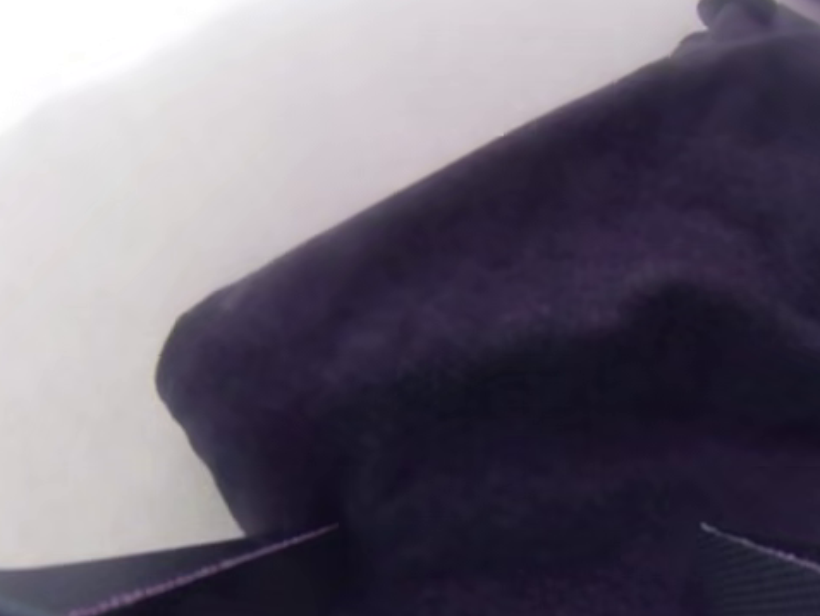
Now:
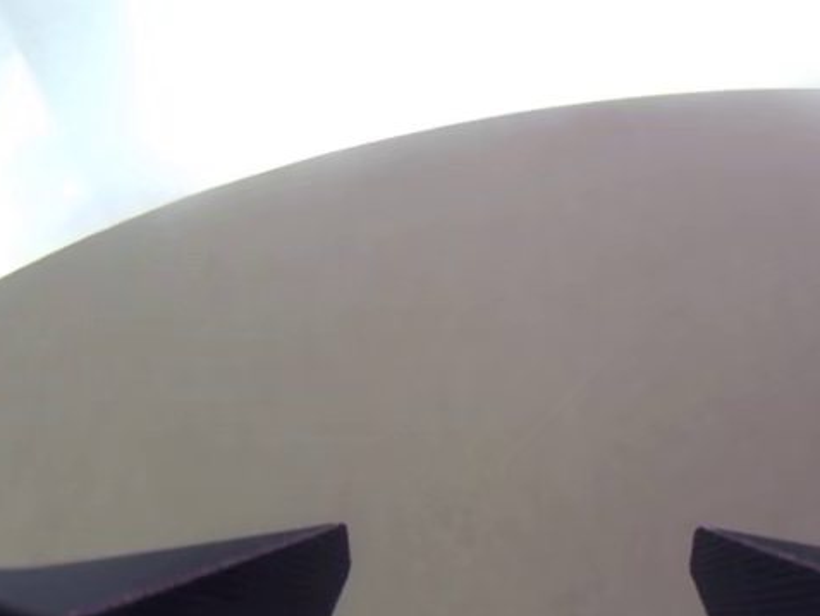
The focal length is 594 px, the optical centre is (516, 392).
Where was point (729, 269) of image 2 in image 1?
hidden
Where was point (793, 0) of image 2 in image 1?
out of view
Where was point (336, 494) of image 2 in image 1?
out of view
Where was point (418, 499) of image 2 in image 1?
out of view
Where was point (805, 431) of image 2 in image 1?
out of view
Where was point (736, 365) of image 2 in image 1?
hidden
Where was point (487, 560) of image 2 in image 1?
out of view
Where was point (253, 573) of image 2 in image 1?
on the gripper
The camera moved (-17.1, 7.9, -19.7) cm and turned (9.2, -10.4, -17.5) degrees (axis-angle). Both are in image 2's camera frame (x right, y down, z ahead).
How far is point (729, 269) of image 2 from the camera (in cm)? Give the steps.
Same point in image 1: hidden, so can't triangulate
Depth by eye ~ 36.1 cm
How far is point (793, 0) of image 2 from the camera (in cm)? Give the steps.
Same point in image 1: out of view, so can't triangulate
Depth by eye ~ 53.8 cm
